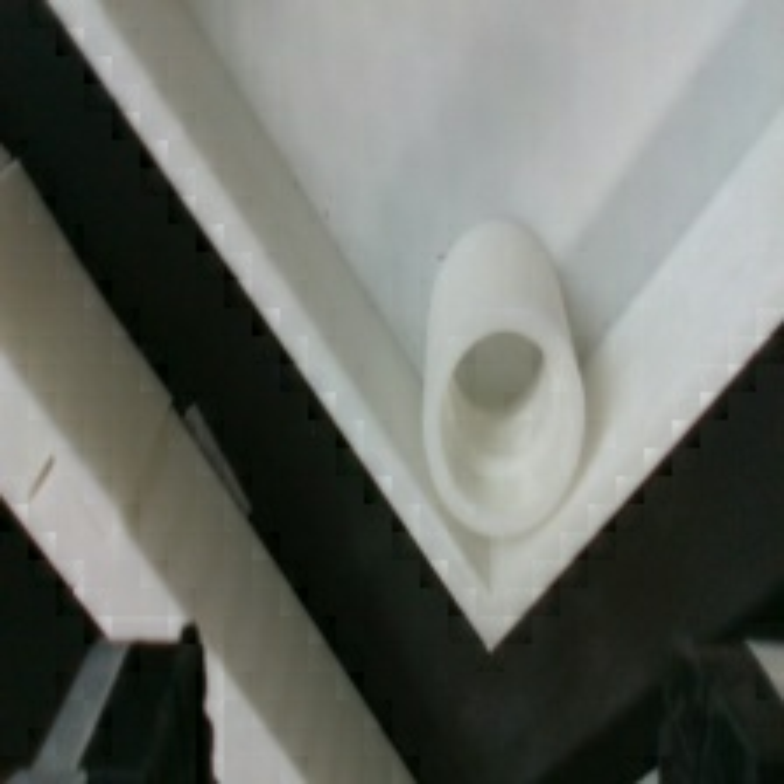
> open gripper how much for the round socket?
It's about 30 millimeters across.
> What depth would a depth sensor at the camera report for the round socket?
It's 134 millimeters away.
